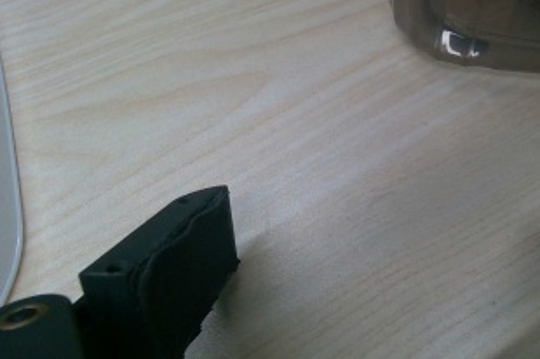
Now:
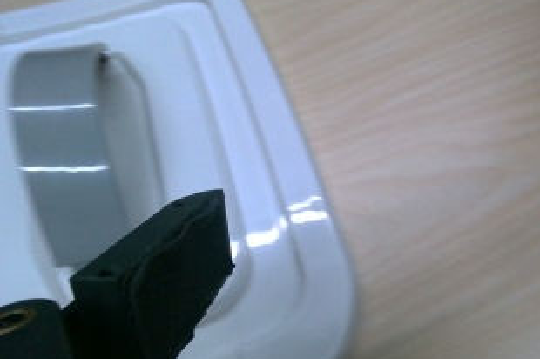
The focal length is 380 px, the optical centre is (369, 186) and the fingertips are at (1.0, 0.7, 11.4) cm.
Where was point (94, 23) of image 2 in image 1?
out of view
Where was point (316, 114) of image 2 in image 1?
[26, 36]
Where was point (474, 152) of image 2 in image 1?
[233, 58]
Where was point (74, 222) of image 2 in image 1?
out of view
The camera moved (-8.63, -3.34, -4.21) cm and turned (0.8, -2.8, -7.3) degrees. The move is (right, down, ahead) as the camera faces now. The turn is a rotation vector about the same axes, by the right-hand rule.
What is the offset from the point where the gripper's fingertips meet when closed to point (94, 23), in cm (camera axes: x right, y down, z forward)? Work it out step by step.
In image 1: out of view, so can't triangulate
Estimated depth ≈ 20.3 cm
Right of the camera ≈ -14.9 cm
Down from the camera ≈ -8.8 cm
Offset = (right, down, depth) - fingertips = (-14.9, -8.8, 20.3) - (1.0, 0.7, 11.4) = (-15.9, -9.5, 8.9) cm
Is that point where the fingertips would close? no
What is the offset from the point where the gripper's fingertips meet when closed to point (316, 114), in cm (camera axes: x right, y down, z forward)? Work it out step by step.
In image 1: (26, 36)
Lens distortion: small
Without the rotation = (26, 36) rotated by (-0.8, 2.8, 7.3) degrees = (80, 9)
Shift in x = 80 - 316 = -236 px
Pixels from centre = 80 - 369 = -289 px
Depth = (focal length * move right - pixels from centre * move ahead) / shift = (380 * (-8.63) - (-289) * (-4.21)) / (-236) = (-3279.4 - 1216.69) / (-236) = -4496.09 / (-236) = 19.1 cm
Right of the camera = (x - centre x) * depth / focal length = (316 - 369) * 19.1 / 380 = -2.7 cm
Down from the camera = (y - centre y) * depth / focal length = (114 - 186) * 19.1 / 380 = -3.6 cm
Offset = (right, down, depth) - fingertips = (-2.7, -3.6, 19.1) - (1.0, 0.7, 11.4) = (-3.7, -4.3, 7.7) cm
Is that point where the fingertips would close? no
